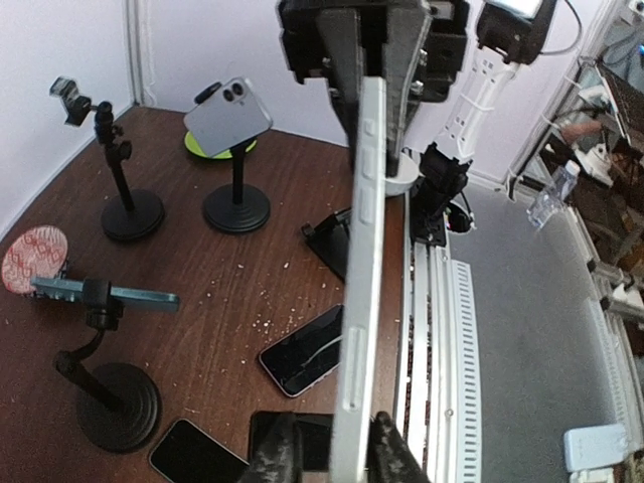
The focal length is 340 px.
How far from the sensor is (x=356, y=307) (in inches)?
3.09

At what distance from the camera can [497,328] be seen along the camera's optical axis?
508 millimetres

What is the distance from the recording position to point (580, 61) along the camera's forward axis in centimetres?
52.3

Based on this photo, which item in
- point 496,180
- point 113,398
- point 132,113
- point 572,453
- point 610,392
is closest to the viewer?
point 113,398

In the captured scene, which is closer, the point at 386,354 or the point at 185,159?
the point at 386,354

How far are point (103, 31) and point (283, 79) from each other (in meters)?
0.452

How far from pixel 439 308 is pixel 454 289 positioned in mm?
54

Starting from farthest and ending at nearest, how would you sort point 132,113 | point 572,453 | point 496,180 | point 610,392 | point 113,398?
point 496,180 → point 132,113 → point 610,392 → point 572,453 → point 113,398

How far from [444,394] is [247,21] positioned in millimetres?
804

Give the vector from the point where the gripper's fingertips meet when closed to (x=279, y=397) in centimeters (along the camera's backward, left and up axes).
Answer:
(-28.9, 6.4, -12.4)

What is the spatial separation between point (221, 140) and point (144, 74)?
1.897 ft

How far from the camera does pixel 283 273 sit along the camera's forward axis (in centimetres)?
49.9

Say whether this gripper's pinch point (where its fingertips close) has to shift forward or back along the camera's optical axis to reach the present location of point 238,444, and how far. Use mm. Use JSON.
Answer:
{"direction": "forward", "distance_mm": 242}

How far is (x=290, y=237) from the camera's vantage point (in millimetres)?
544

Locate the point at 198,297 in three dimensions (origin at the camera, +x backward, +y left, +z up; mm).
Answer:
(-443, 184, -63)

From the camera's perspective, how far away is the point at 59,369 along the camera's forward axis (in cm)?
20.7

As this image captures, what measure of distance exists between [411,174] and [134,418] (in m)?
0.599

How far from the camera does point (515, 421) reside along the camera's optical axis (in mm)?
407

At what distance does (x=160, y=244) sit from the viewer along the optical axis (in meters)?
0.483

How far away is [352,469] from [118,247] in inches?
20.67

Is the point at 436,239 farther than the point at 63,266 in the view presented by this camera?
Yes

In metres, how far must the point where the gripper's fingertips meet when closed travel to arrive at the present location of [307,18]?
0.173

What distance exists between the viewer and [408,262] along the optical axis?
56.3 cm

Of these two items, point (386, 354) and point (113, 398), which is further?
point (386, 354)

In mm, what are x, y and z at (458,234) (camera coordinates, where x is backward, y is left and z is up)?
(-634, -249, 33)

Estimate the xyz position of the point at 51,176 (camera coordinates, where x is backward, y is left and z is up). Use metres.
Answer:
(-0.520, 0.573, 0.154)

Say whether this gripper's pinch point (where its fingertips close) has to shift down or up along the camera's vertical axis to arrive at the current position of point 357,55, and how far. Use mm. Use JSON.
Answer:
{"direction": "up", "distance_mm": 138}
